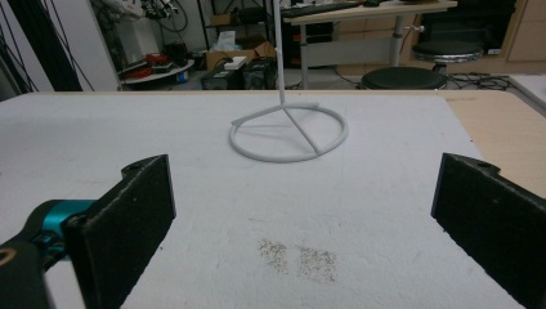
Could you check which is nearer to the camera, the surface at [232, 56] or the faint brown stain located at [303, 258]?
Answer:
the faint brown stain located at [303, 258]
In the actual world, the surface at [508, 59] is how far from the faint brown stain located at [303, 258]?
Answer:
2.68 meters
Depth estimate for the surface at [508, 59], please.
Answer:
2.07 meters
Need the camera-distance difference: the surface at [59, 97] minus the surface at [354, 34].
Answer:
-1.82 meters
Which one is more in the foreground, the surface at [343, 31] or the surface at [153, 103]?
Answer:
the surface at [153, 103]
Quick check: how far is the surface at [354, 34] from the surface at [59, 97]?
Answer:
2.32 meters
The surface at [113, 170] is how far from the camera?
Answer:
0.30 meters
